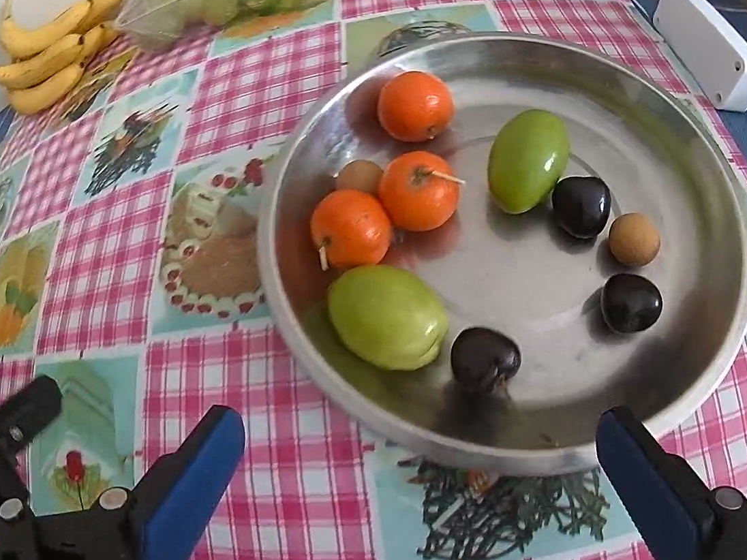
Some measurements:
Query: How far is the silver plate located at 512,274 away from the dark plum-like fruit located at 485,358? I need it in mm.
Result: 51
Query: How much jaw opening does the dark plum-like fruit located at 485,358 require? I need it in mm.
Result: 27
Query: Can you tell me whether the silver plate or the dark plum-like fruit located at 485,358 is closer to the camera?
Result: dark plum-like fruit
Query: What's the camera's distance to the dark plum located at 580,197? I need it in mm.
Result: 180
